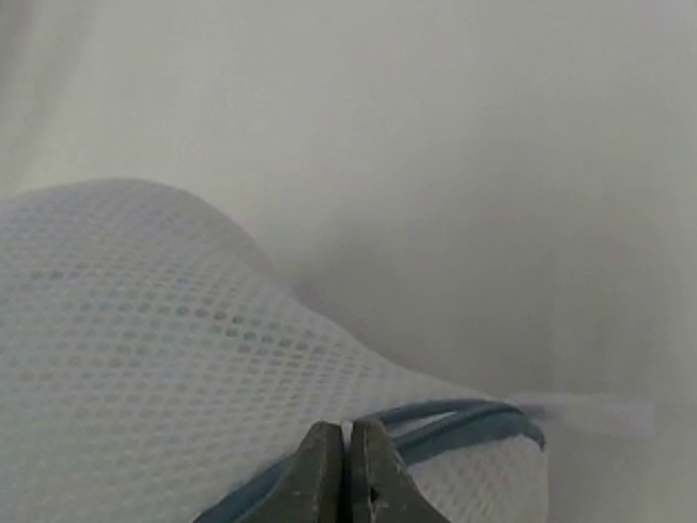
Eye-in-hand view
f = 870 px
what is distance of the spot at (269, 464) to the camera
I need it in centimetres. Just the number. 17.1
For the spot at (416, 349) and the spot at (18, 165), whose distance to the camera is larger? spot at (18, 165)
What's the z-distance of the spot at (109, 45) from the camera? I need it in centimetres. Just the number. 42.2
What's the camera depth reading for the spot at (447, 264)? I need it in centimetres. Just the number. 30.4
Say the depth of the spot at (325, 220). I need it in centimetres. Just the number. 33.5
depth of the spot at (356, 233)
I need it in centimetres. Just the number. 32.6
